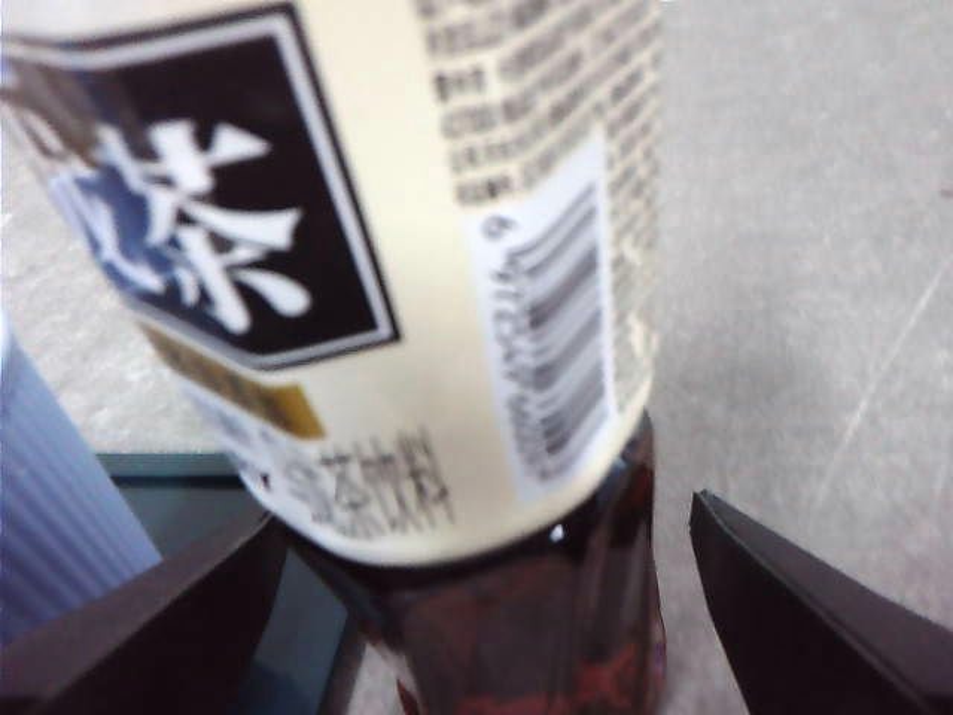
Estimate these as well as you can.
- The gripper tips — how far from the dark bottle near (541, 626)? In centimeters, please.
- 3.6 centimeters
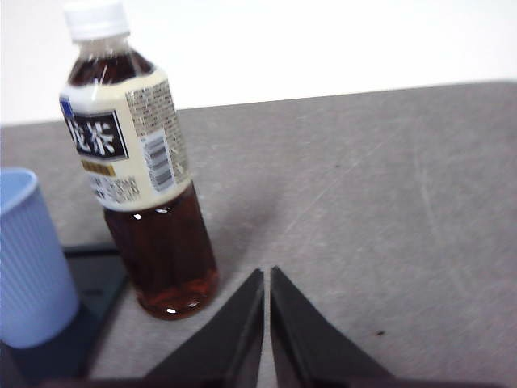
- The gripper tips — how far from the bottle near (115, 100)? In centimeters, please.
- 12.0 centimeters
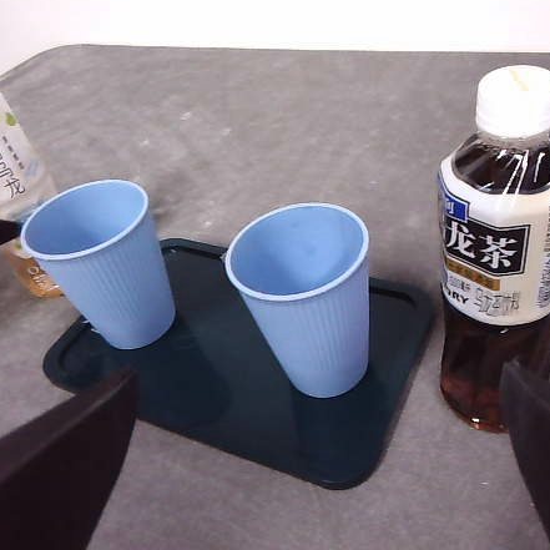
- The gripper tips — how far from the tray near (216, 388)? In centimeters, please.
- 27.7 centimeters
